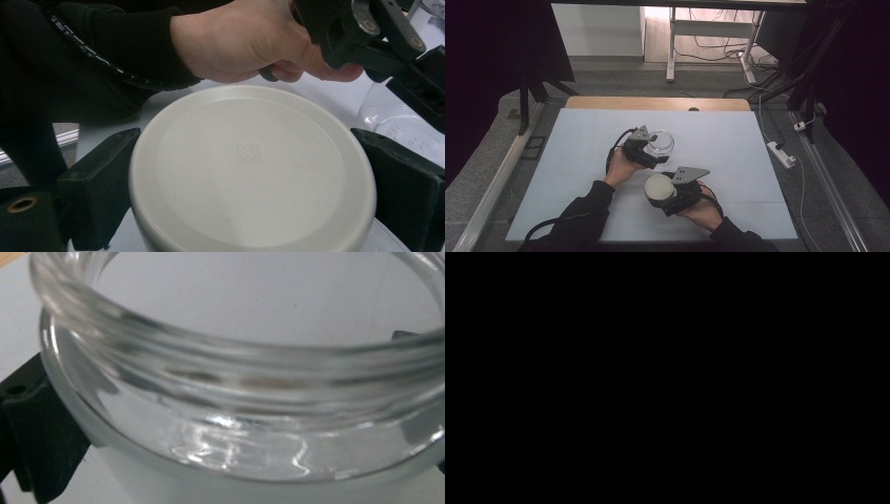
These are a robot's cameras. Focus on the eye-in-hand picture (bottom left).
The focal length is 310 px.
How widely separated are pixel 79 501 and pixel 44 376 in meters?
0.098

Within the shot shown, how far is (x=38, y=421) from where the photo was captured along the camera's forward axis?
0.070 metres

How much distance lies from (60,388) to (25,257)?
0.847 feet

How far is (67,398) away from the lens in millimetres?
76

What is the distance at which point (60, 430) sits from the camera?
7.6 cm

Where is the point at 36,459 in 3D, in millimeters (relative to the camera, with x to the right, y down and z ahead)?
(-43, 19, 72)

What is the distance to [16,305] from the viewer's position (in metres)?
0.231

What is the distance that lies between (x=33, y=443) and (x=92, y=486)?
0.310 feet

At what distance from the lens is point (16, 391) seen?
73 mm

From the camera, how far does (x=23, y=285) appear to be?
0.806 feet

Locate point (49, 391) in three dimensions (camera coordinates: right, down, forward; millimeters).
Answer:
(-40, 3, 73)

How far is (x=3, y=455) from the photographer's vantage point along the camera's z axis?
69 millimetres

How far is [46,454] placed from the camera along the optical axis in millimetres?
73

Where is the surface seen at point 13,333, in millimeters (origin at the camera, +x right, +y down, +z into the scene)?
(-144, -31, 215)

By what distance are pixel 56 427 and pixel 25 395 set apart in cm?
1.0

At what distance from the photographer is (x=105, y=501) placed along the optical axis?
15.0 cm
